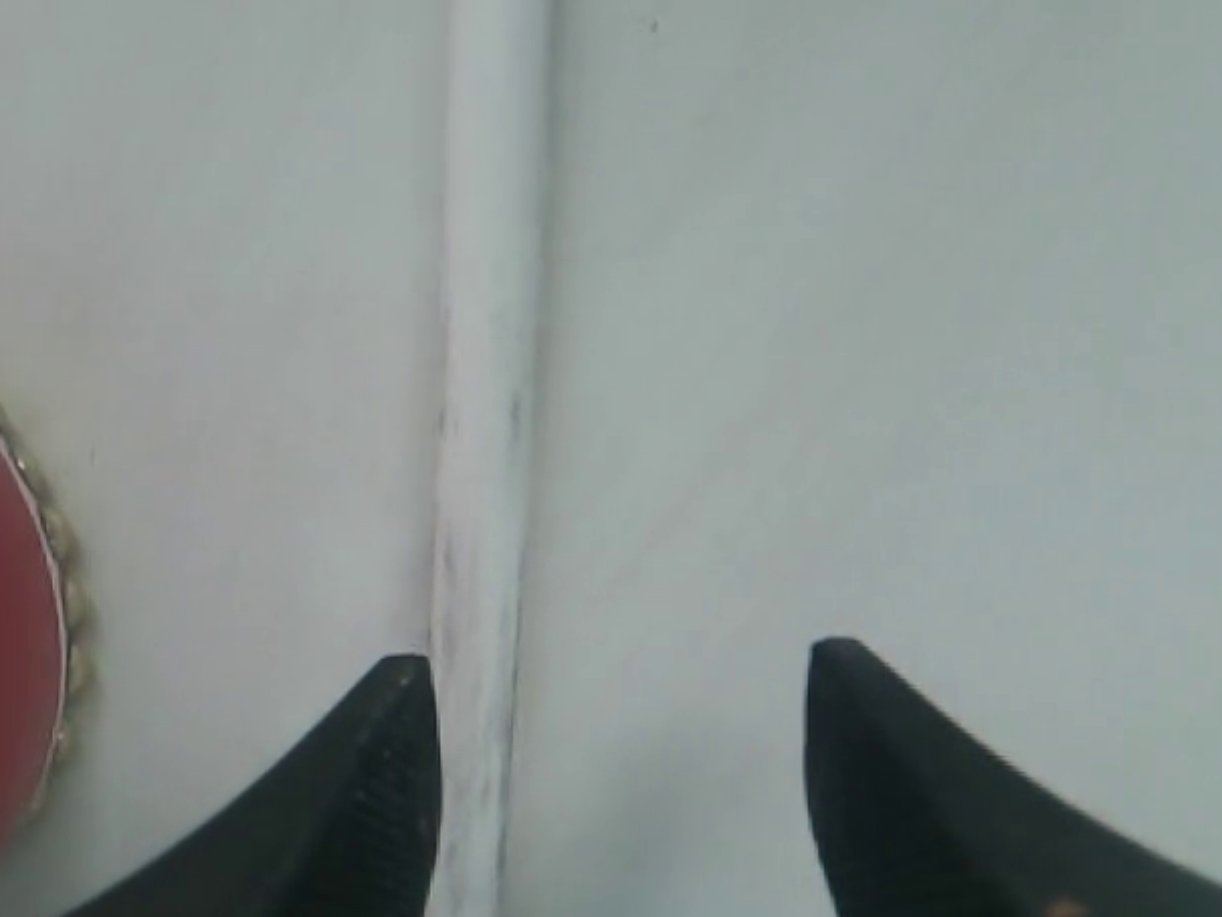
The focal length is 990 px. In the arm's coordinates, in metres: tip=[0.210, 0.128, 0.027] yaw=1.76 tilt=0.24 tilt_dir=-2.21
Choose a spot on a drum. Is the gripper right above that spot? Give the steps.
Drum: at (21, 600)
Spot straight below the gripper: (648, 618)
Gap right in the picture: about -0.092 m
Gap up in the picture: about 0.003 m
Picture right, in the arm's axes = (cos(yaw), sin(yaw)) = (cos(1.76), sin(1.76)) = (-0.188, 0.982)
Picture up, in the arm's axes = (-sin(yaw), cos(yaw)) = (-0.982, -0.188)
Move = gap right * picture right + gap up * picture up = -0.092 * (-0.188, 0.982) + 0.003 * (-0.982, -0.188) = (0.014, -0.091) m
New position = tip + move = (0.210, 0.128) + (0.014, -0.091) = (0.224, 0.037) m
Distance to move = sqrt(0.014^2 + (-0.091)^2) = 0.092 m
Lined up (within 0.02 m)? 0.092 >= 0.02, so no
